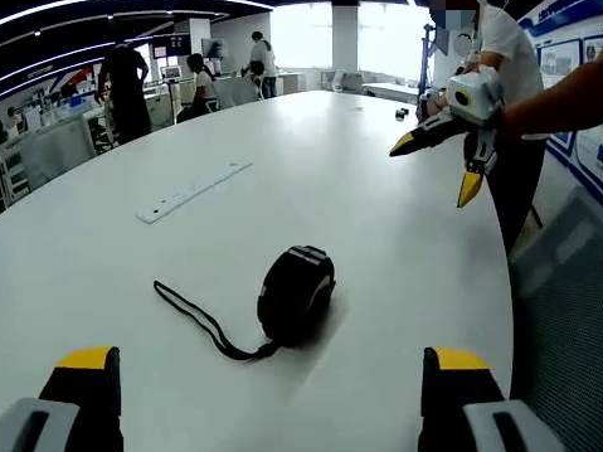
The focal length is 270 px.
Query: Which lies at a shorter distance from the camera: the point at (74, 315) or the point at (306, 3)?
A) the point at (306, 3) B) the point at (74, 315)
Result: B
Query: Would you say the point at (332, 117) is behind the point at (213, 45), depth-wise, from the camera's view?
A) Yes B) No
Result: B
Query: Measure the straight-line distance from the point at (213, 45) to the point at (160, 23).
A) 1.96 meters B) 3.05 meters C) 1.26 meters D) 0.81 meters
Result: B
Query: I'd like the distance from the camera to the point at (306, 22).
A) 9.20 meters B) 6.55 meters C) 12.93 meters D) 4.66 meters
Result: D
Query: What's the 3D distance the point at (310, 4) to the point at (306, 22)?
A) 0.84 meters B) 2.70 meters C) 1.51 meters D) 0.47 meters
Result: D
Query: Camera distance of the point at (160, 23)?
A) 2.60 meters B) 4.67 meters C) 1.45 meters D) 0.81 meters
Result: B
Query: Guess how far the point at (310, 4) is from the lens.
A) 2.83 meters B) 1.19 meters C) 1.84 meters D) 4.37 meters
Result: D
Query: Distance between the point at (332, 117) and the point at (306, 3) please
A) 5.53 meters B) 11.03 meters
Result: A
